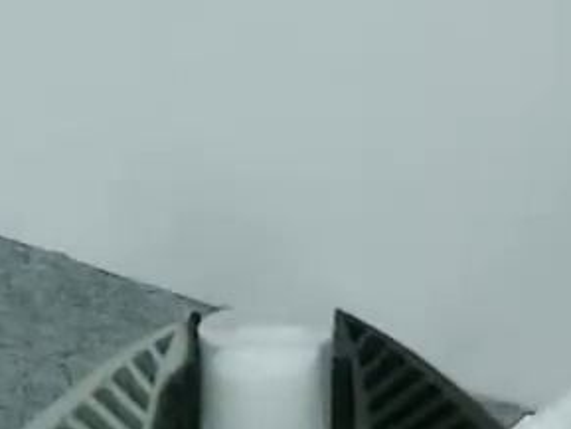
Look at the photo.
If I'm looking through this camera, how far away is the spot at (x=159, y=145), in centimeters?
Approximately 48.5 centimeters.
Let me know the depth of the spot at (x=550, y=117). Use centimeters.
Depth: 46.6 centimeters.
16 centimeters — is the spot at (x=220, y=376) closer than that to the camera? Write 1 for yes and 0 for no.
1
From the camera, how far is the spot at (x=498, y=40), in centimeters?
It's roughly 44.4 centimeters from the lens.
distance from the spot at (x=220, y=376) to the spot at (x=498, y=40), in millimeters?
About 356 millimeters.
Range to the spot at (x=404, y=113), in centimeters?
46.9 centimeters.
